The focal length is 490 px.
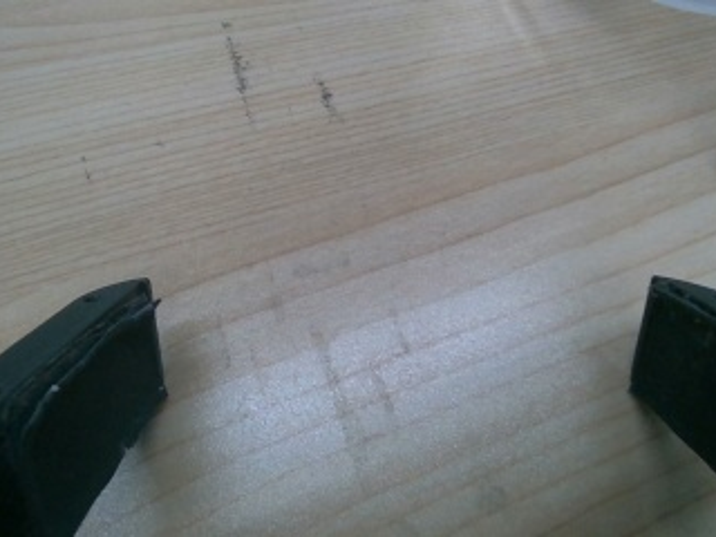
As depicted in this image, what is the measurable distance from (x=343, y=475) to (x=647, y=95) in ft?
0.418

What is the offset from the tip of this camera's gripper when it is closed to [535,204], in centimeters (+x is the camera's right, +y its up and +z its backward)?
(3.6, 2.2, -0.5)

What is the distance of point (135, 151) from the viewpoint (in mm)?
121

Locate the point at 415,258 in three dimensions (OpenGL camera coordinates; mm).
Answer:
(13, 2, -111)

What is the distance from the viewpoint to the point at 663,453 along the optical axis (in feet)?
0.306

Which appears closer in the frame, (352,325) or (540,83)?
(352,325)

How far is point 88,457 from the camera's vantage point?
0.214 ft

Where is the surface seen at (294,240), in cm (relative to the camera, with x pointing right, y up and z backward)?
(-1.5, 0.6, -11.2)

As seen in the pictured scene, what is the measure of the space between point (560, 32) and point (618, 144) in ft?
0.140

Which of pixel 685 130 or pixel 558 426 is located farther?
pixel 685 130

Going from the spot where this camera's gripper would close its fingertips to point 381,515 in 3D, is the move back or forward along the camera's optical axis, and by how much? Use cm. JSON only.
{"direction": "back", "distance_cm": 2.6}

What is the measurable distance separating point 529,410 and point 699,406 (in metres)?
0.029

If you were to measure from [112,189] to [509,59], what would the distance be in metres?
0.113

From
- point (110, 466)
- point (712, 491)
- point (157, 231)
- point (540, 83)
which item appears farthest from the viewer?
point (540, 83)

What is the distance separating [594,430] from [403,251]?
53 mm

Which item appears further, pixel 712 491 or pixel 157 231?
pixel 157 231

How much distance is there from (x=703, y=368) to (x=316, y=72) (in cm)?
11.2

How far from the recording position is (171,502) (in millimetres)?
87

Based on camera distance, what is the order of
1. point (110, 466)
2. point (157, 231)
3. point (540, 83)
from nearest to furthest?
point (110, 466), point (157, 231), point (540, 83)

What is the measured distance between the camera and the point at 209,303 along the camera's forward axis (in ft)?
0.343

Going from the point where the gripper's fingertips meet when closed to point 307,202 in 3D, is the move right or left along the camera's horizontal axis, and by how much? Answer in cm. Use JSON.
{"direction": "left", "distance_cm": 1.9}

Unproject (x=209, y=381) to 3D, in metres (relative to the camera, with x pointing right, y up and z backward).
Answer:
(-0.030, -0.023, -0.097)

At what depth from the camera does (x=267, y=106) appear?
129 millimetres

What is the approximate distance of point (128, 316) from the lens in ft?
0.244

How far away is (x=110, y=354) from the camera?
0.069 m

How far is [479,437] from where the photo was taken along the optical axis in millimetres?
94

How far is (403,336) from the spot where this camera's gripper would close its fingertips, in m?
0.013
